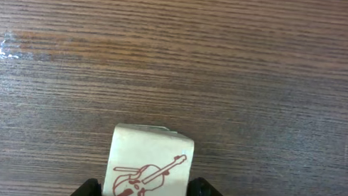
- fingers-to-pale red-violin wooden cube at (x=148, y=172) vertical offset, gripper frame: 1.3 centimetres up
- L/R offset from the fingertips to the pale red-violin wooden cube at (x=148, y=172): 0.1 centimetres right
